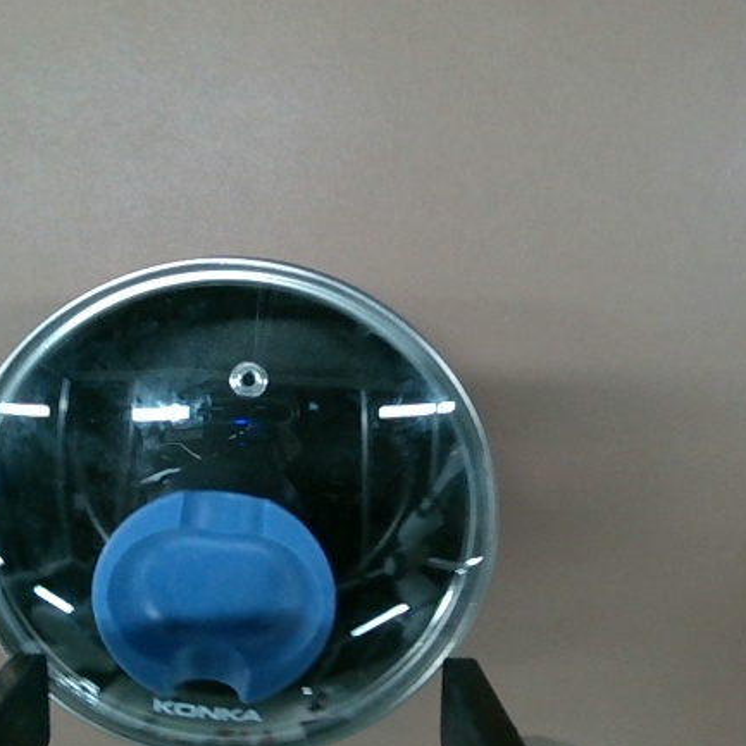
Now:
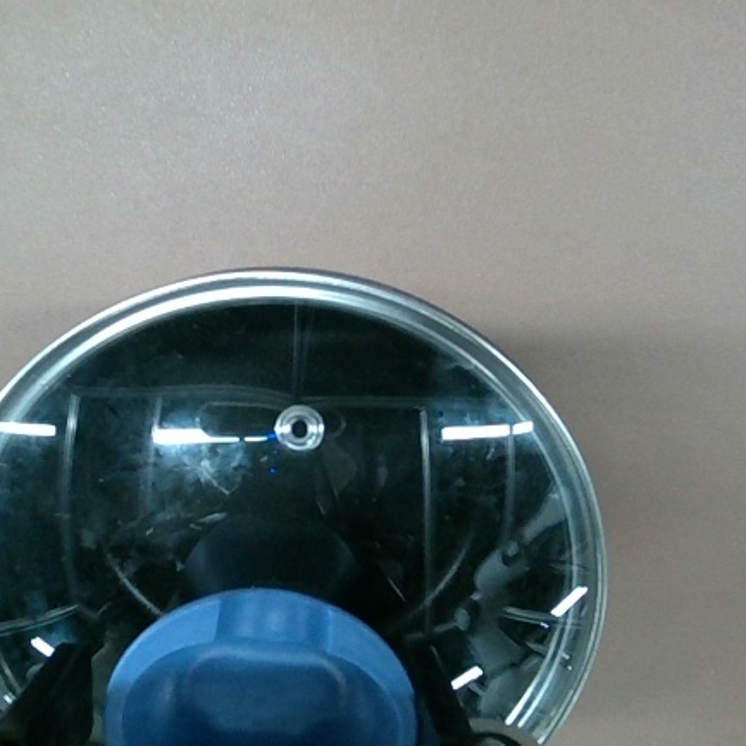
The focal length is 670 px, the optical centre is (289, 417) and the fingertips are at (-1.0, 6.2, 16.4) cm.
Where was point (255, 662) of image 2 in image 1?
[214, 548]
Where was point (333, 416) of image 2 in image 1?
[286, 390]
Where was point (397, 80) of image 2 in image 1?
[339, 113]
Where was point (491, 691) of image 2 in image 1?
[413, 622]
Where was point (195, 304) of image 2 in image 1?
[168, 284]
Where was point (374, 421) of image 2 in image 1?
[323, 400]
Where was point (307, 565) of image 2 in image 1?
[256, 488]
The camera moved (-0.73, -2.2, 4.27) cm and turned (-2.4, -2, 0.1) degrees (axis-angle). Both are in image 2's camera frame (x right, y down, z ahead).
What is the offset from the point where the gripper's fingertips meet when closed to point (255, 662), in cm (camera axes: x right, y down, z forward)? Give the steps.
Same point in image 1: (214, 548)
Lens distortion: small
With the camera's turn undone = (214, 548) rotated by (2.4, 2, -0.1) degrees = (238, 519)
Parallax in y = 519 - 662 = -143 px
Pixels from centre = 519 - 417 = 102 px
Depth = (focal length * move down - pixels from centre * move ahead) / parallax = (670 * (-2.2) - 102 * 4.27) / (-143) = (-1474 - 435.54) / (-143) = -1909.54 / (-143) = 13.4 cm
Right of the camera = (x - centre x) * depth / focal length = (255 - 289) * 13.4 / 670 = -0.7 cm
Down from the camera = (y - centre y) * depth / focal length = (662 - 417) * 13.4 / 670 = 4.9 cm
From the fingertips = (right, down, depth) - fingertips = (-0.7, 4.9, 13.4) - (-1.0, 6.2, 16.4) = (0.3, -1.3, -3.0) cm
Between the fingers? maybe
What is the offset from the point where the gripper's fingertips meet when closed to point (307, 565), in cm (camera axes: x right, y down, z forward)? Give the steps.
Same point in image 1: (256, 488)
Lens distortion: small
With the camera's turn undone = (256, 488) rotated by (2.4, 2, -0.1) degrees = (280, 460)
Parallax in y = 460 - 565 = -105 px
Pixels from centre = 460 - 417 = 43 px
Depth = (focal length * move down - pixels from centre * move ahead) / parallax = (670 * (-2.2) - 43 * 4.27) / (-105) = (-1474 - 183.61) / (-105) = -1657.61 / (-105) = 15.8 cm
Right of the camera = (x - centre x) * depth / focal length = (307 - 289) * 15.8 / 670 = 0.4 cm
Down from the camera = (y - centre y) * depth / focal length = (565 - 417) * 15.8 / 670 = 3.5 cm
From the fingertips = (right, down, depth) - fingertips = (0.4, 3.5, 15.8) - (-1.0, 6.2, 16.4) = (1.4, -2.7, -0.6) cm
Between the fingers? no
